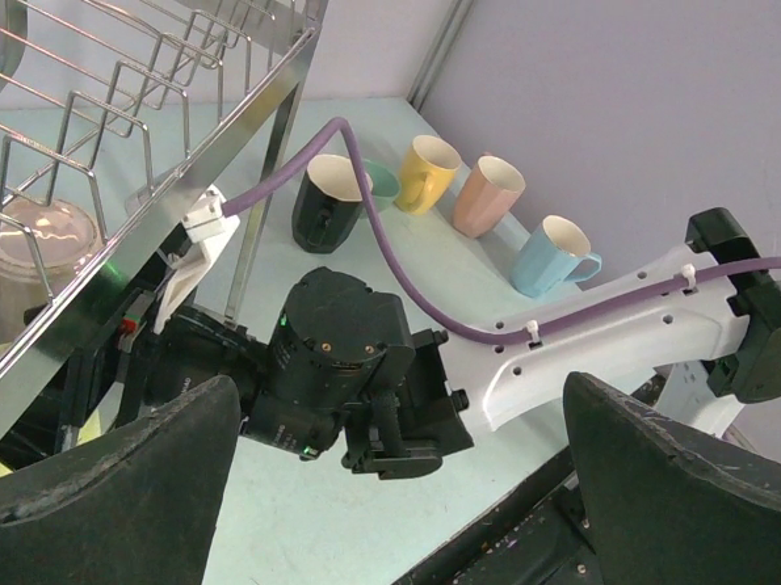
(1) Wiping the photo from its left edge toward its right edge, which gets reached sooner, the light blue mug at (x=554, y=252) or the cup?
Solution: the cup
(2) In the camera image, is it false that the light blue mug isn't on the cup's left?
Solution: no
